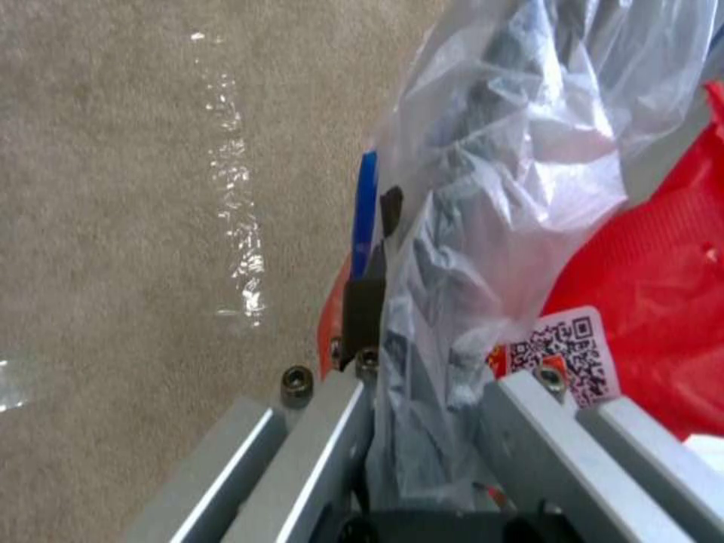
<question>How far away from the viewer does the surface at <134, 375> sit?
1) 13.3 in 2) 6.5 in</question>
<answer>1)</answer>
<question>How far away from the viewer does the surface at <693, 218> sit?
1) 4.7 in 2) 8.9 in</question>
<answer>1)</answer>
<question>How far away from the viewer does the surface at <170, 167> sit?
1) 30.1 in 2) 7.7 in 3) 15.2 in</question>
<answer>3)</answer>
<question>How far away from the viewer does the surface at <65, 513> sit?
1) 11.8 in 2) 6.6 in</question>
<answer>1)</answer>
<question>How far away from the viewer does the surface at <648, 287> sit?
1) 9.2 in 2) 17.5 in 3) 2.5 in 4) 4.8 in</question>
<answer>4)</answer>
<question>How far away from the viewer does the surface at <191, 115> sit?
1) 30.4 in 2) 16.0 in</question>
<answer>2)</answer>
